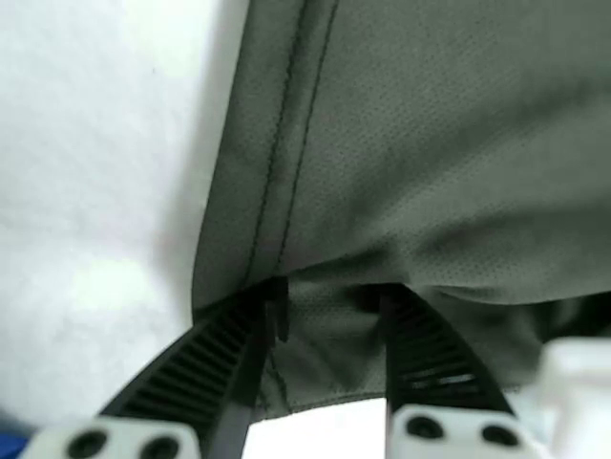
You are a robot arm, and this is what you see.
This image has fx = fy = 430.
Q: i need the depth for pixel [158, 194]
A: 13.5 cm.
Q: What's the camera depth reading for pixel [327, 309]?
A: 12.4 cm.
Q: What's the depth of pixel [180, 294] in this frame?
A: 14.8 cm.
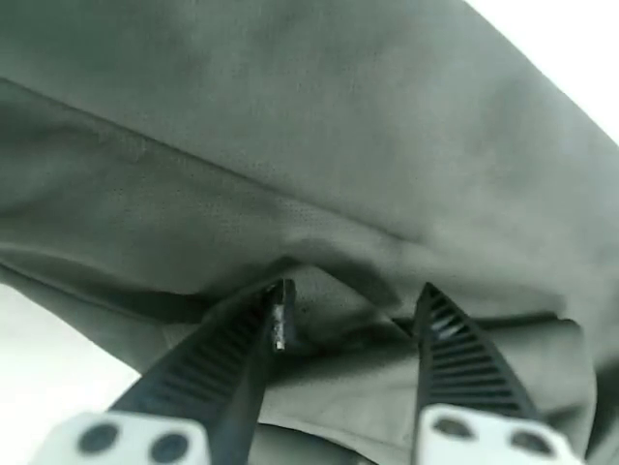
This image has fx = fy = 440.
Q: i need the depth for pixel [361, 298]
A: 14.6 cm.
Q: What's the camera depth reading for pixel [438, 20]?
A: 12.4 cm.
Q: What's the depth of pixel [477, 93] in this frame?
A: 13.1 cm.
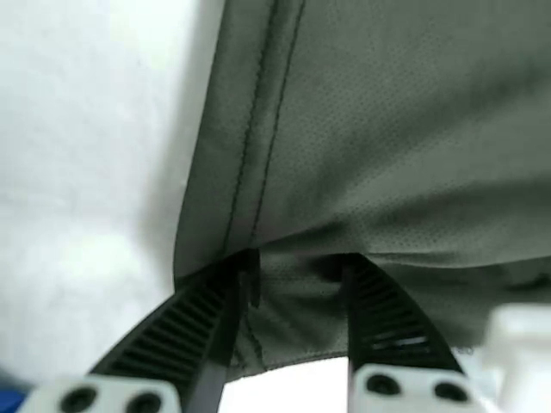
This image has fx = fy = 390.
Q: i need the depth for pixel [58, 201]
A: 14.2 cm.
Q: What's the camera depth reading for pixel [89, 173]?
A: 13.8 cm.
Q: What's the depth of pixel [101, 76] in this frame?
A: 12.5 cm.
